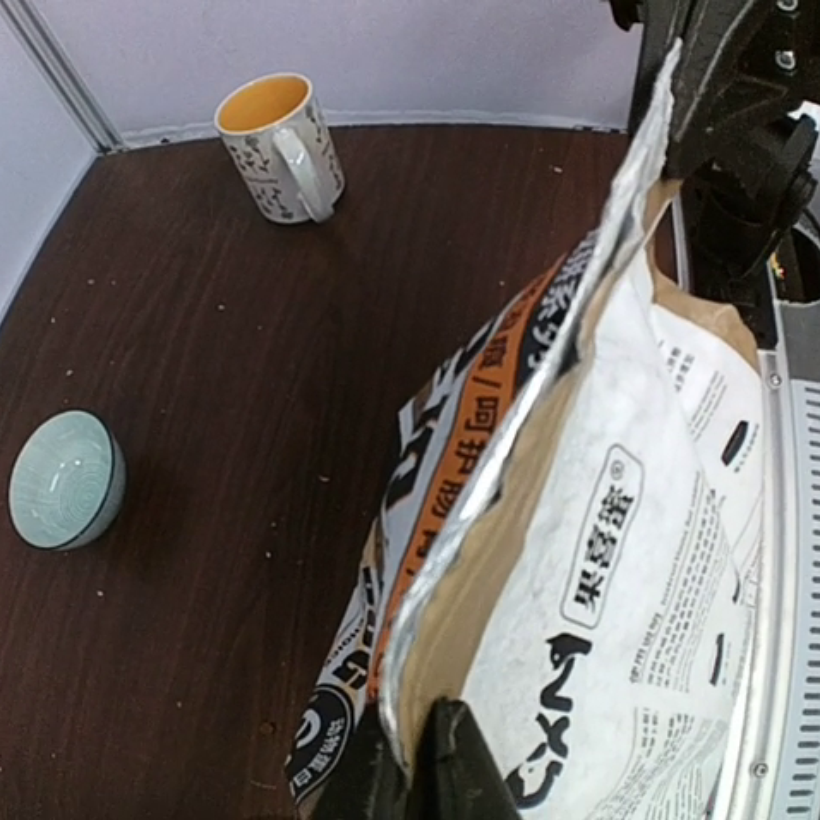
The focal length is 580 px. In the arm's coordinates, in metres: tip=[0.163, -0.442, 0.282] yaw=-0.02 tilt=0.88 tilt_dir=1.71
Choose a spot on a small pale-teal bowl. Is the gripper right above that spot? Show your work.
Small pale-teal bowl: at (67, 488)
Where the gripper would land: (414, 729)
Error right in the picture ≈ -0.330 m
Error up in the picture ≈ 0.140 m
Picture right, in the arm's axes = (cos(yaw), sin(yaw)) = (cos(-0.02), sin(-0.02)) = (1.000, -0.020)
Picture up, in the arm's axes = (-sin(yaw), cos(yaw)) = (0.020, 1.000)
Move = error right × picture right + error up × picture up = -0.330 × (1.000, -0.020) + 0.140 × (0.020, 1.000) = (-0.327, 0.147) m
New position = tip + move = (0.163, -0.442) + (-0.327, 0.147) = (-0.164, -0.295) m
Distance to move = √((-0.327)² + 0.147²) = 0.359 m
Lined up (within 0.02 m)? 0.359 ≥ 0.02, so no
